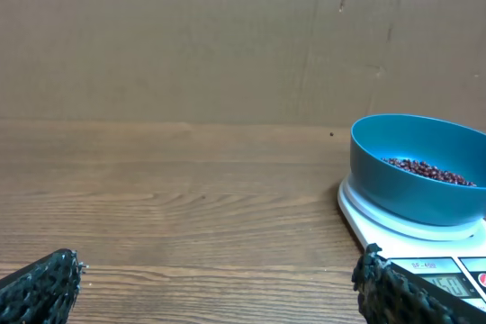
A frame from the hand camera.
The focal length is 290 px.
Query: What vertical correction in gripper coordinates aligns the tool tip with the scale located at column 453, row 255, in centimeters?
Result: down by 13.8 centimetres
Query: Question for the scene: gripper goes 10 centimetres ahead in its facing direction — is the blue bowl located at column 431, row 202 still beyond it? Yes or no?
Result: yes
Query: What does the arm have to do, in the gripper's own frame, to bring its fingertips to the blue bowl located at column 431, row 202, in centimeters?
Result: right by 19.9 centimetres / down by 8.2 centimetres / forward by 16.0 centimetres
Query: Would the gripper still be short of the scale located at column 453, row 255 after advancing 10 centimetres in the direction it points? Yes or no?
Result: yes
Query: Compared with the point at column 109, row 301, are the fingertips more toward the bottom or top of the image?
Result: top
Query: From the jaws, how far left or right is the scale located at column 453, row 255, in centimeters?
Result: right by 23.3 centimetres
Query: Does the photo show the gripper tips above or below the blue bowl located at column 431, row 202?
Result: below
